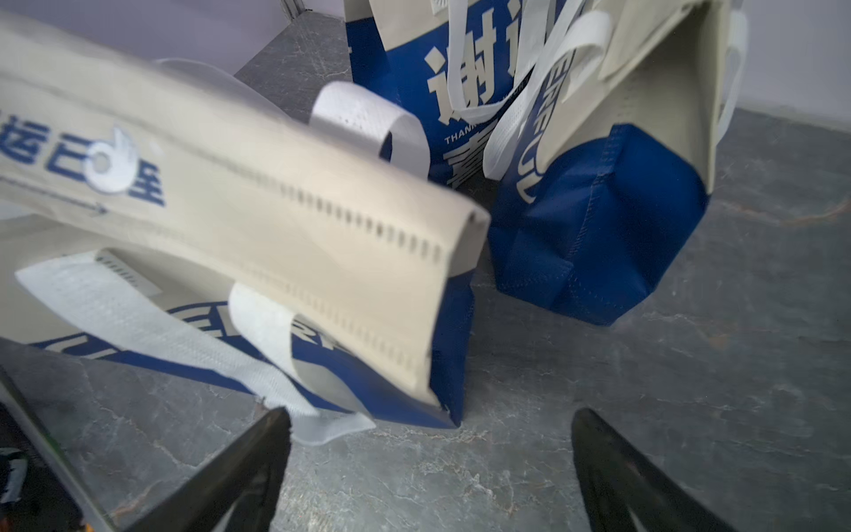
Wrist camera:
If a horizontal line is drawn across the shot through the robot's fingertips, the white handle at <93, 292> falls above it.
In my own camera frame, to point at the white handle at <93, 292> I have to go up.
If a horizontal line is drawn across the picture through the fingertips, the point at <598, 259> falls above it.
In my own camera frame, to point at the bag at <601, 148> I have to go up.
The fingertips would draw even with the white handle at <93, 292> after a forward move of 1.2 cm.
